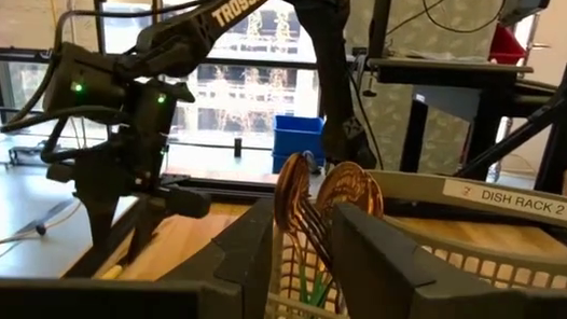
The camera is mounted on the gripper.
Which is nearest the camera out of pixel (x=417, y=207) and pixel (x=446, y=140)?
Pixel (x=417, y=207)
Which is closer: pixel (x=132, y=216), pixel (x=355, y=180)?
Pixel (x=355, y=180)
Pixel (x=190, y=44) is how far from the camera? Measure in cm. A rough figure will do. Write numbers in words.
Forty centimetres
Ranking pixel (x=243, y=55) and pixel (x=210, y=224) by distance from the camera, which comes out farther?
Pixel (x=243, y=55)
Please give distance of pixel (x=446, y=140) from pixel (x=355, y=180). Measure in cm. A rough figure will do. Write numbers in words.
One hundred fifty-eight centimetres
